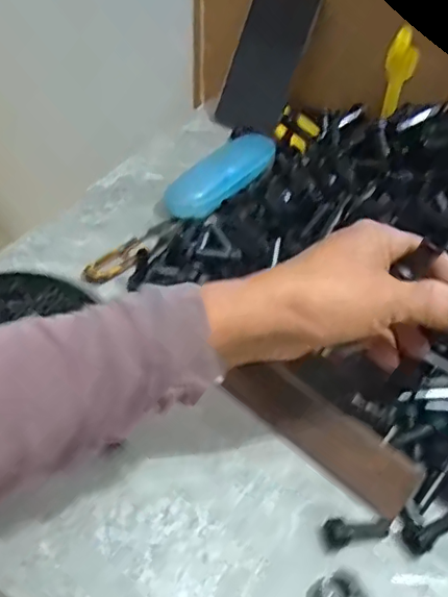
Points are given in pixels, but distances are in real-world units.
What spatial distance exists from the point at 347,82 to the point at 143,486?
0.607 meters

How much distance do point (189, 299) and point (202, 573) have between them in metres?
0.165

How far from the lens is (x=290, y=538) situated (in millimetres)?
352

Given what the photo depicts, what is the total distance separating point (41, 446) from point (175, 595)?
0.134m

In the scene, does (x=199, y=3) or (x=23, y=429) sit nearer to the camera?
(x=23, y=429)

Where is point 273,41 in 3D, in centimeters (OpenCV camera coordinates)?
(5.5, -28.8, 66.8)

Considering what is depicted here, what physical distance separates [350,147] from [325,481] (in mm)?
392

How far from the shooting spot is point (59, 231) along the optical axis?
53.7 cm

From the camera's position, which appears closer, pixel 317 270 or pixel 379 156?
pixel 317 270

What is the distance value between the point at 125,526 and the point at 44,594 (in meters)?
0.056

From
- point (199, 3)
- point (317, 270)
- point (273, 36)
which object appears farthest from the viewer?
point (199, 3)

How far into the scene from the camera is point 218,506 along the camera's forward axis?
36.1 centimetres

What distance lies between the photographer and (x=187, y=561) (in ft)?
1.103

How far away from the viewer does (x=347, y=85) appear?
2.527ft

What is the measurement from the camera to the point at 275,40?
667 millimetres

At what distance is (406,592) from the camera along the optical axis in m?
0.336

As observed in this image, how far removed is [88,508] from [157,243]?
247 mm

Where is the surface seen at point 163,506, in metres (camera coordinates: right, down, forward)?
(-0.037, 0.128, 0.358)

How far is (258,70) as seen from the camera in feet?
2.233

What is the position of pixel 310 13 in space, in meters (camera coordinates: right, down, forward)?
(0.095, -0.311, 0.651)

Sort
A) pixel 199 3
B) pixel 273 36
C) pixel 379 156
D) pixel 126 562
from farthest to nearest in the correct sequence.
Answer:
pixel 199 3 > pixel 273 36 > pixel 379 156 > pixel 126 562

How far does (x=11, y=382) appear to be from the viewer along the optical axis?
0.792ft

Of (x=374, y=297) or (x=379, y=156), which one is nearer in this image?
(x=374, y=297)
